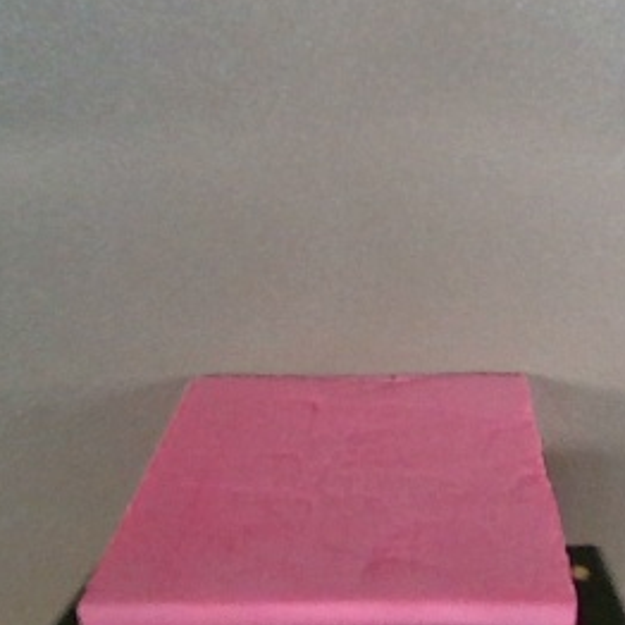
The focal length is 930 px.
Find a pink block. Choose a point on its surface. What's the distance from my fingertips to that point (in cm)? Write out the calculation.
Where the fingertips would meet: pixel (355, 578), depth: about 16.4 cm
Pink block: pixel (328, 609), depth: about 10.9 cm
Ahead = object depth - fingertip depth = 10.9 - 16.4 = -5.5 cm
Right of the fingertips: about 0.0 cm
Down from the fingertips: about -1.6 cm
Distance = sqrt(ahead^2 + right^2 + down^2) = sqrt((-5.5)^2 + 0.0^2 + (-1.6)^2) = 5.7 cm
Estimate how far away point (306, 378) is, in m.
0.162
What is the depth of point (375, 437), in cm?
14.2
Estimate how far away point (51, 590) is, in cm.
17.7
